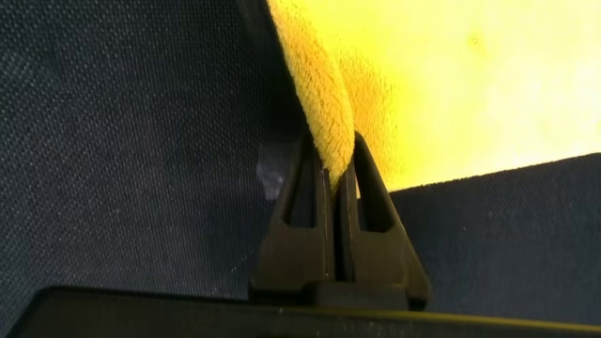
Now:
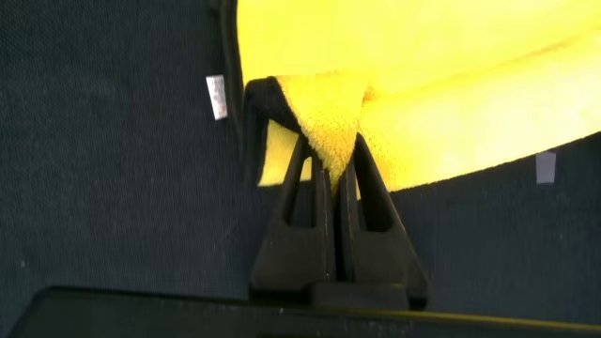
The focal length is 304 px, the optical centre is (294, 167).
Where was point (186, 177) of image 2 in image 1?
[169, 205]
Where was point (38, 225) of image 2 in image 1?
out of view
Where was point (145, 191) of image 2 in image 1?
[106, 227]
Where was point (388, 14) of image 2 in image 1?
out of view
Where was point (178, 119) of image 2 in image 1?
[151, 116]
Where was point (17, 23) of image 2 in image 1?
out of view
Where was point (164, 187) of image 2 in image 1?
[137, 220]
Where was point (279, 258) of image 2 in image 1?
on the gripper
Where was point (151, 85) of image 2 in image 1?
[97, 57]
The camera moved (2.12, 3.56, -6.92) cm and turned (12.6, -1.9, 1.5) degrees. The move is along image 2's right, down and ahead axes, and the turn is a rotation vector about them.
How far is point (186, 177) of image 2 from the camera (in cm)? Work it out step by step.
Same point in image 1: (169, 205)
Lens distortion: small
With the camera's turn undone = (169, 205) rotated by (-12.6, 1.9, -1.5) degrees = (176, 278)
Shift in y = 278 - 177 = 101 px
Pixels from centre = 278 - 167 = 111 px
Depth = (focal length * move down - pixels from centre * move ahead) / shift = (304 * 3.56 - 111 * (-6.92)) / 101 = (1082.24 - (-768.12)) / 101 = 1850.36 / 101 = 18.3 cm
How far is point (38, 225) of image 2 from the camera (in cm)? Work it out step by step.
Same point in image 1: out of view, so can't triangulate
Depth ≈ 16.6 cm
